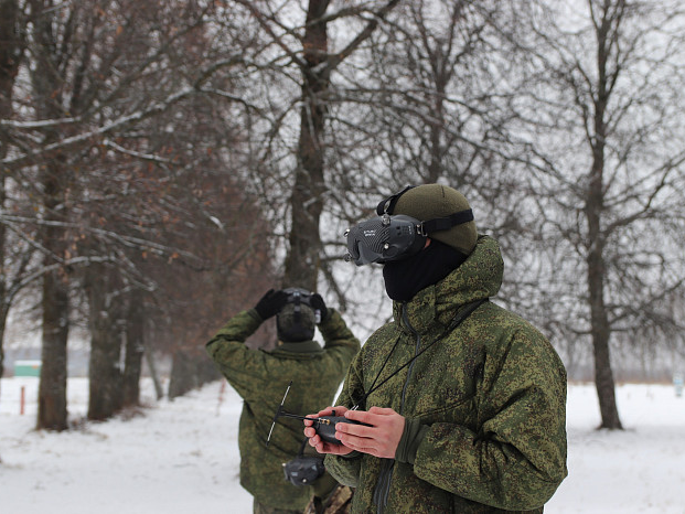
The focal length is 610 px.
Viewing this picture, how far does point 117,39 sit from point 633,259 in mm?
10322

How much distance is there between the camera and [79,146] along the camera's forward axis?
6.18 m

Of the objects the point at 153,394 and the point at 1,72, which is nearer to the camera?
the point at 1,72

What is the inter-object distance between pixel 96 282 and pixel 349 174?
379 inches

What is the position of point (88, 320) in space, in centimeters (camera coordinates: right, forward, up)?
(-749, 1827, -187)

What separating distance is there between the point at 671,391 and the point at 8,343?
2715 centimetres

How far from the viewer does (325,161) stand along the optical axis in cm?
733

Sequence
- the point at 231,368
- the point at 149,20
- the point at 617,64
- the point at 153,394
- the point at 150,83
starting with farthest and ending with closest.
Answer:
the point at 153,394 → the point at 617,64 → the point at 150,83 → the point at 149,20 → the point at 231,368

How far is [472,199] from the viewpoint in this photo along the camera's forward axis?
771cm

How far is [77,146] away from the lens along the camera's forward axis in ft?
20.2

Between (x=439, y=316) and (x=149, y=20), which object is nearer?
(x=439, y=316)

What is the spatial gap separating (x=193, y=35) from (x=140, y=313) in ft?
42.1

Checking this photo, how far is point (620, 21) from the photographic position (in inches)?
548

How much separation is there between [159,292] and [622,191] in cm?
1036

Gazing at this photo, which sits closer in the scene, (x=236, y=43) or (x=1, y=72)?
(x=236, y=43)

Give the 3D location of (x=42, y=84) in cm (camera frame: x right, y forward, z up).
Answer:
(-343, 707, 197)

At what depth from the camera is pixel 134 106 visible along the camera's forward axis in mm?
6794

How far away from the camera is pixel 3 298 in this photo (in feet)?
31.5

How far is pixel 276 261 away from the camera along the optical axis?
908cm

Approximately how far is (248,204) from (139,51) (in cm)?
223

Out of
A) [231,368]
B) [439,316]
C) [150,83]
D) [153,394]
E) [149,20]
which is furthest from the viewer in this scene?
[153,394]

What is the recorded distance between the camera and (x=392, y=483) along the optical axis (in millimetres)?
1669

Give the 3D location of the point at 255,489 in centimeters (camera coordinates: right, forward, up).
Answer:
(-54, 380, -143)
